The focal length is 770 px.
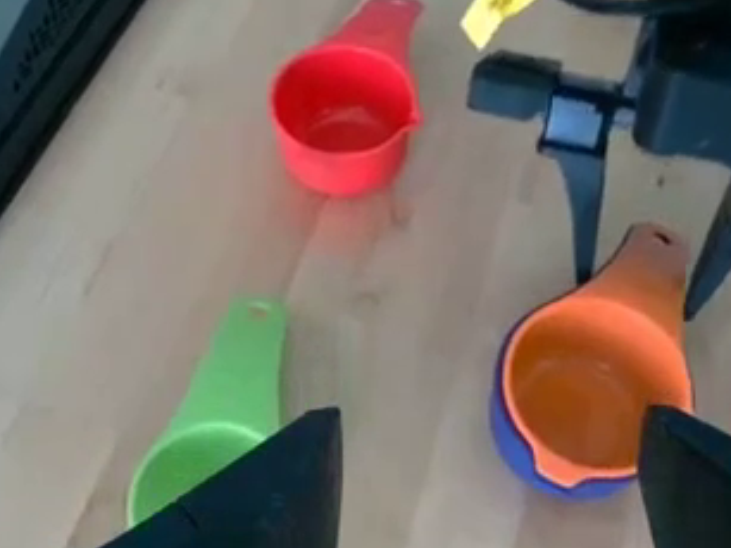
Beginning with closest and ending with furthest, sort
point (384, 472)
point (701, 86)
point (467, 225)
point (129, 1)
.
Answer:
point (701, 86), point (384, 472), point (467, 225), point (129, 1)

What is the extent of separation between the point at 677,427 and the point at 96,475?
1.042 ft

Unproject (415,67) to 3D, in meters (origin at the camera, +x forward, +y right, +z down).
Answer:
(0.483, 0.032, -0.126)

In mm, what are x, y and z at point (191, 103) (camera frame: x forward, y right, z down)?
(468, -101, -99)

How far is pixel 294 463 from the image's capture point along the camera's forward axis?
86 millimetres

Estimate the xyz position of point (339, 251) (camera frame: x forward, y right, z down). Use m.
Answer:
(0.416, -0.013, -0.012)

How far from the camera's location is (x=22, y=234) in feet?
1.39

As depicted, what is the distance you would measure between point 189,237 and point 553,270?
195 mm

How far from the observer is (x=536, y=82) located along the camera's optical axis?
310 mm

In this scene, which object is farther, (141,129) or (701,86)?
(141,129)

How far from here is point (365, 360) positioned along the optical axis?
1.261 feet

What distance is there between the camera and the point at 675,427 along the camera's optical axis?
9.3cm

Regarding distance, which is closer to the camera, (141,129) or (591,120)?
(591,120)

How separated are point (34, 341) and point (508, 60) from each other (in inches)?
10.35

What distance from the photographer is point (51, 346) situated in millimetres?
390

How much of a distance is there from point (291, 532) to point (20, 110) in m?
0.42

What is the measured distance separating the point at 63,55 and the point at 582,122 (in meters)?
0.31

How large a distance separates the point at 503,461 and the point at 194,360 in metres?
0.16

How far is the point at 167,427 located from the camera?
368mm

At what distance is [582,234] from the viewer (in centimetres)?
34.0

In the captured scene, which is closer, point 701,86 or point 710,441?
point 710,441

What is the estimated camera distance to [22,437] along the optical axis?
36.6 cm

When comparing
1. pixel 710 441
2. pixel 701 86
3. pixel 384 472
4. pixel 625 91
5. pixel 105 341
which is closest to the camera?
pixel 710 441
